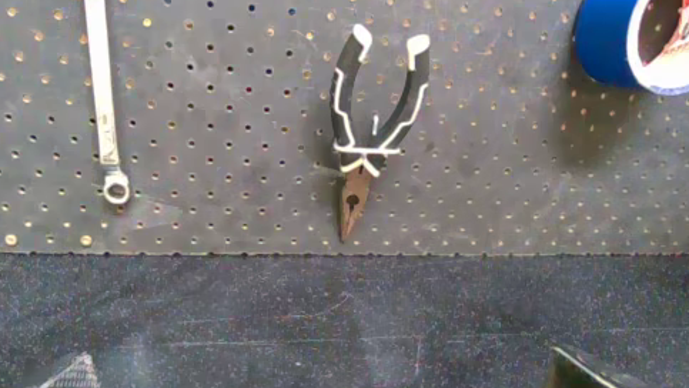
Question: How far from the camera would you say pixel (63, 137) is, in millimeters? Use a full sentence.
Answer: Pixel (63, 137) is at a depth of 300 mm.

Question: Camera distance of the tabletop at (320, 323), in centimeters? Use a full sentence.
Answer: Looking through the camera, the tabletop at (320, 323) is about 31.4 cm away.

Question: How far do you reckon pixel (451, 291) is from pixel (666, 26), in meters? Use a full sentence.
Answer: Taking depth into account, pixel (451, 291) and pixel (666, 26) are 0.248 m apart.

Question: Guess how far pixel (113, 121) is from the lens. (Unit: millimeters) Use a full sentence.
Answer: Along the camera's viewing axis, pixel (113, 121) is 299 mm out.

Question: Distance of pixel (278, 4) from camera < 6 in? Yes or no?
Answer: No

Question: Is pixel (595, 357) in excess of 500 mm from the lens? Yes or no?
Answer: No

